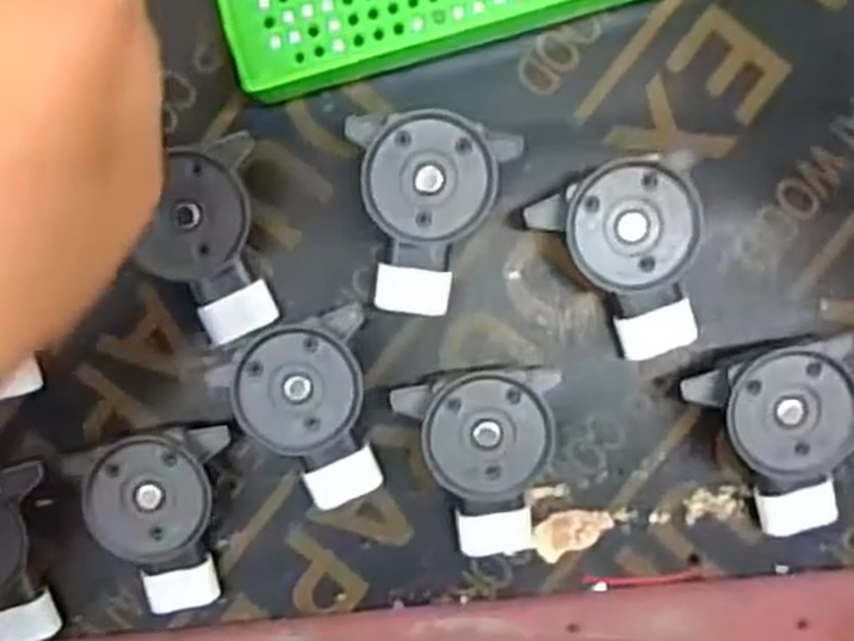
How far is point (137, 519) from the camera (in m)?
0.331
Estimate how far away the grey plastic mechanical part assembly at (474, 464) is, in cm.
34.0
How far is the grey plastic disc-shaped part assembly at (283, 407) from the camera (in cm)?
34.0
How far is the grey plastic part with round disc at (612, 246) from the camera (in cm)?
33.2
